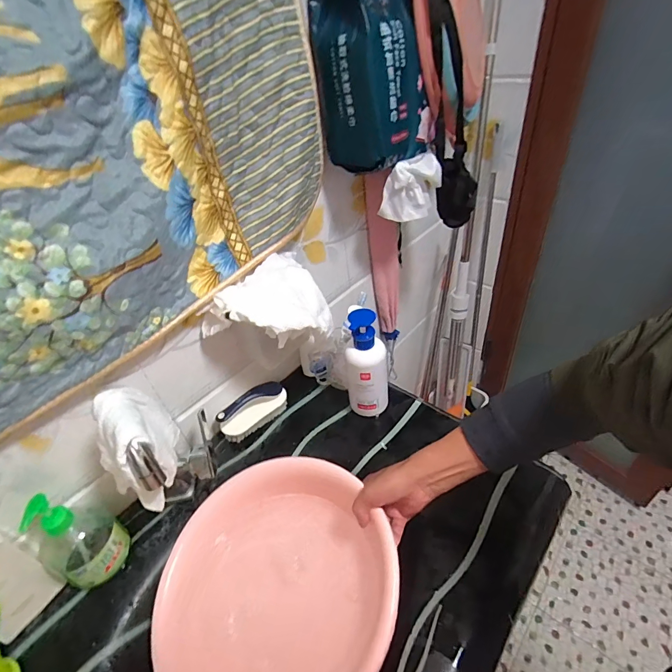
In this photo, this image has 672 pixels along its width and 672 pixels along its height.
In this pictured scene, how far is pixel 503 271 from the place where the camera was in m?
1.430

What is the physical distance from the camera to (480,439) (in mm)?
464

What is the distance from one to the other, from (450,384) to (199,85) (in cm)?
124.1

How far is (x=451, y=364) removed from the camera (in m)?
1.388

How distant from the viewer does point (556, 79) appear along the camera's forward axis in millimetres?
860

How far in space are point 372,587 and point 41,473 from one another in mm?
454

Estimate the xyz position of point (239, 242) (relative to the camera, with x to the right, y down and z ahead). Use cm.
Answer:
(-14.3, -13.9, 57.0)

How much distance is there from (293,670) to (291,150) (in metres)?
0.677

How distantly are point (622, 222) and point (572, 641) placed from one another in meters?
1.292

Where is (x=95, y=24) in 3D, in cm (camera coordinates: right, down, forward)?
(-21.8, -28.2, 34.8)

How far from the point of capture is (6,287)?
0.362 meters

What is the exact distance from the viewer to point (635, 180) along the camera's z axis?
117.8 centimetres

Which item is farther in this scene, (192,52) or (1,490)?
(1,490)

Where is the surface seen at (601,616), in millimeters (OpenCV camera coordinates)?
(745, 787, 1075)

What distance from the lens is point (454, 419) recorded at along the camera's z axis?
689mm

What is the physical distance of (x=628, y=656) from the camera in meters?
1.003

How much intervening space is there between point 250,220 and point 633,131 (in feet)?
3.533

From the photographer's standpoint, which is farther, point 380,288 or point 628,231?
point 628,231

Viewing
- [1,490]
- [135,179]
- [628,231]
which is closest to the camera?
[135,179]

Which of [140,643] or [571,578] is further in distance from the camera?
[571,578]

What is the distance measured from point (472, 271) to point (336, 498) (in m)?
1.006

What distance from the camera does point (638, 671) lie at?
980 mm

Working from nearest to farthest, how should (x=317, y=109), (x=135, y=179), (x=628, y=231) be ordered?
(x=135, y=179)
(x=317, y=109)
(x=628, y=231)
